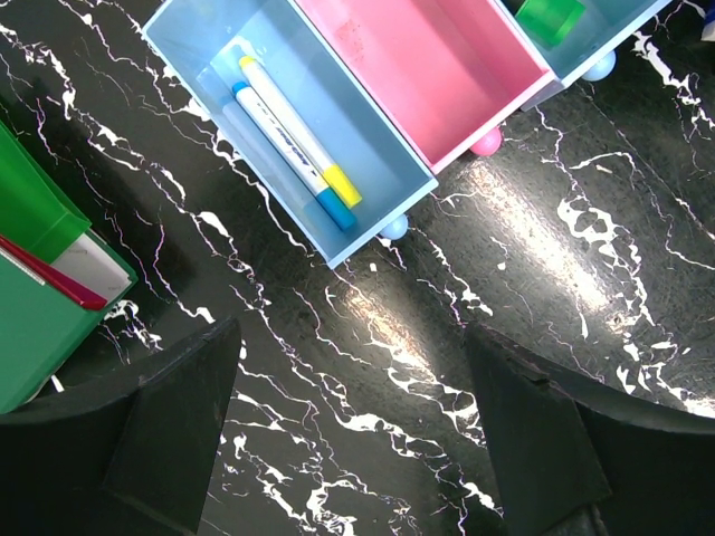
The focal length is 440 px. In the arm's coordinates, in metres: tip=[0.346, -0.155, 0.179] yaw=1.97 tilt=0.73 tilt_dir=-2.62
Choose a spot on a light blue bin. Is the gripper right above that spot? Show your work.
Light blue bin: pixel (199, 36)
Where the gripper would land: (380, 265)
Error right in the image: about -0.115 m
Error up in the image: about 0.147 m
Image right, in the arm's axes = (cos(yaw), sin(yaw)) = (cos(1.97), sin(1.97)) = (-0.389, 0.921)
Image up, in the arm's axes = (-sin(yaw), cos(yaw)) = (-0.921, -0.389)
Move = error right * image right + error up * image up = -0.115 * (-0.389, 0.921) + 0.147 * (-0.921, -0.389) = (-0.091, -0.163) m
Goal = tip + move = (0.346, -0.155) + (-0.091, -0.163) = (0.255, -0.318) m
Length of the move = sqrt((-0.091)^2 + (-0.163)^2) = 0.187 m
Lined up (within 0.02 m)? 0.187 >= 0.02, so no
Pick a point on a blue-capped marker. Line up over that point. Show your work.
Blue-capped marker: pixel (247, 97)
Where the gripper would land: (380, 265)
Error right in the image: about -0.091 m
Error up in the image: about 0.114 m
Image right, in the arm's axes = (cos(yaw), sin(yaw)) = (cos(1.97), sin(1.97)) = (-0.389, 0.921)
Image up, in the arm's axes = (-sin(yaw), cos(yaw)) = (-0.921, -0.389)
Move = error right * image right + error up * image up = -0.091 * (-0.389, 0.921) + 0.114 * (-0.921, -0.389) = (-0.070, -0.128) m
Goal = tip + move = (0.346, -0.155) + (-0.070, -0.128) = (0.276, -0.283) m
Length of the move = sqrt((-0.070)^2 + (-0.128)^2) = 0.146 m
Lined up already (within 0.02 m)? 0.146 >= 0.02, so no
